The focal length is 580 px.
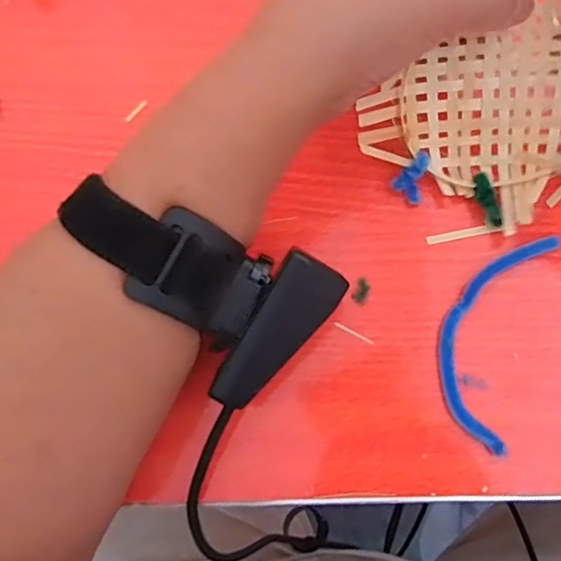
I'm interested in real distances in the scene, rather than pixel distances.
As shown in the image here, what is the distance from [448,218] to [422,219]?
0.013 m

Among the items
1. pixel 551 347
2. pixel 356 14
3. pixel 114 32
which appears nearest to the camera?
pixel 356 14

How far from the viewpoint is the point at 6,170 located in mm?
311

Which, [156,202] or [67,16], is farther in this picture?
[67,16]

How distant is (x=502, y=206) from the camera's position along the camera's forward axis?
0.902 ft

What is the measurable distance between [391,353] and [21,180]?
206 millimetres

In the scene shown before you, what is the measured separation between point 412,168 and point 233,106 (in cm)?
11.1

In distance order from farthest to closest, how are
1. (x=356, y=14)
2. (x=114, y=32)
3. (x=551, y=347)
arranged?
(x=114, y=32), (x=551, y=347), (x=356, y=14)

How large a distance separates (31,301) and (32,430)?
4.1 centimetres

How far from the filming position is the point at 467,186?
280 mm

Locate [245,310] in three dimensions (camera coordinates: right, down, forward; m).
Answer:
(-0.013, 0.012, 0.235)

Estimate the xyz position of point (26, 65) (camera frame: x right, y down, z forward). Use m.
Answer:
(-0.133, -0.115, 0.320)

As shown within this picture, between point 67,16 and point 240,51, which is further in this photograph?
point 67,16

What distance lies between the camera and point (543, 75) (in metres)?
0.262

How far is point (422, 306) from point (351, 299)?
35 mm

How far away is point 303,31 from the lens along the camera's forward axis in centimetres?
19.7

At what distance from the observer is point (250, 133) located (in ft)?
0.669

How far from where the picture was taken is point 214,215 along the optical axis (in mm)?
209

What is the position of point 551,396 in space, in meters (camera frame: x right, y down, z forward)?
(0.129, 0.055, 0.266)

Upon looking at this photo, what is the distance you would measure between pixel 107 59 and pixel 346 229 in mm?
158

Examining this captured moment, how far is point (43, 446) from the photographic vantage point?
19.9cm

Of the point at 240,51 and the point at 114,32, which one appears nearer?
the point at 240,51

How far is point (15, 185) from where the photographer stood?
1.014ft
